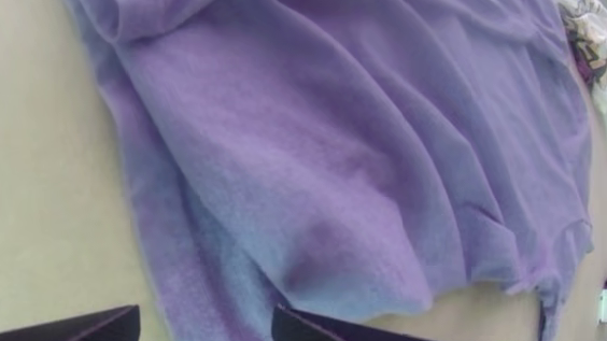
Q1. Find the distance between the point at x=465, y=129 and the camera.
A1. 8.5 in

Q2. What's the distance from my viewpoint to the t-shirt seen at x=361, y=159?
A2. 6.3 in

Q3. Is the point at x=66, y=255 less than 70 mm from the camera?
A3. nope

